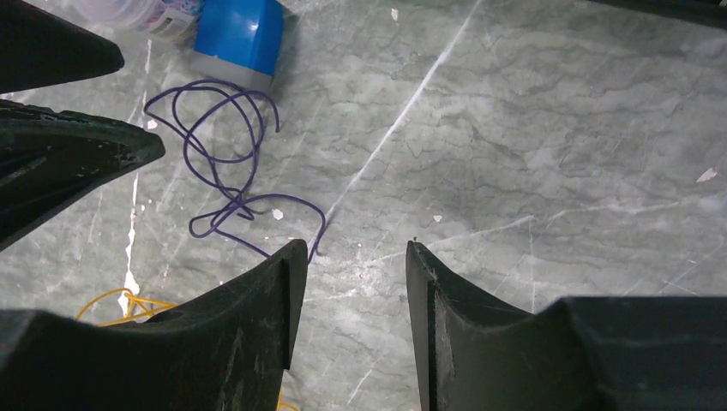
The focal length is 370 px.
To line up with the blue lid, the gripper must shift left.
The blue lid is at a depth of 19.6 centimetres.
